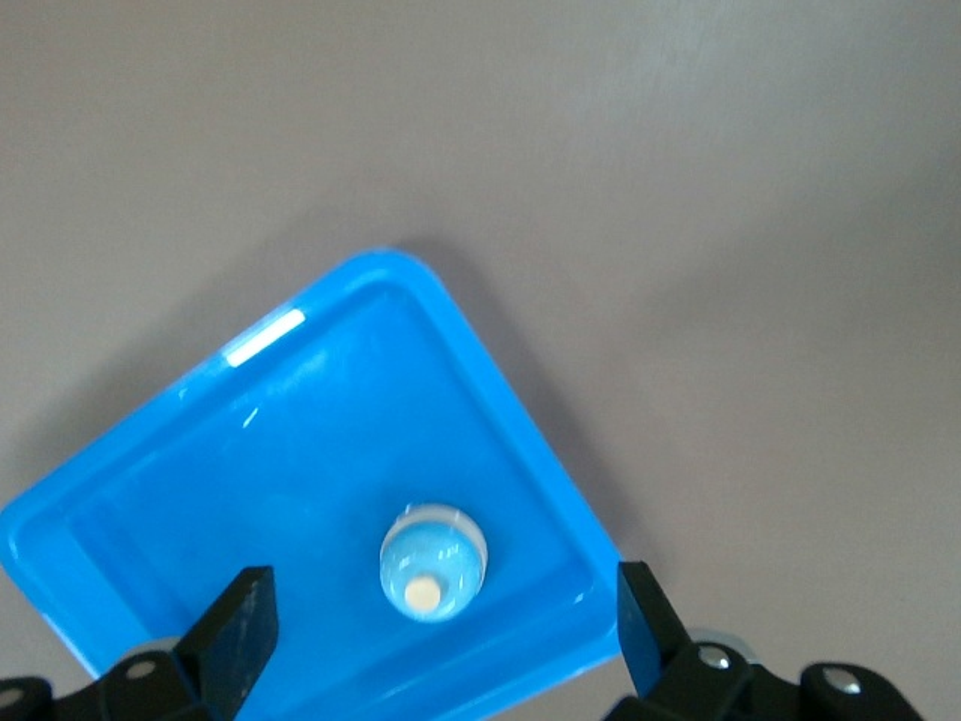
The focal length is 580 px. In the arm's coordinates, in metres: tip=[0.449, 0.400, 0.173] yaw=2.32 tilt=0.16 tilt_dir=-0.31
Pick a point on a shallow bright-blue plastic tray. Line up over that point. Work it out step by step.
Shallow bright-blue plastic tray: pixel (362, 404)
Spot straight below the gripper: (499, 424)
Offset right in the image ≈ -0.082 m
Offset up in the image ≈ 0.001 m
Image right, in the arm's axes = (cos(yaw), sin(yaw)) = (cos(2.32), sin(2.32)) = (-0.681, 0.732)
Image up, in the arm's axes = (-sin(yaw), cos(yaw)) = (-0.732, -0.681)
Move = offset right × image right + offset up × image up = -0.082 × (-0.681, 0.732) + 0.001 × (-0.732, -0.681) = (0.055, -0.061) m
New position = tip + move = (0.449, 0.400) + (0.055, -0.061) = (0.504, 0.339) m
Distance to move = √(0.055² + (-0.061)²) = 0.082 m
Lined up already (within 0.02 m)? 0.082 ≥ 0.02, so no
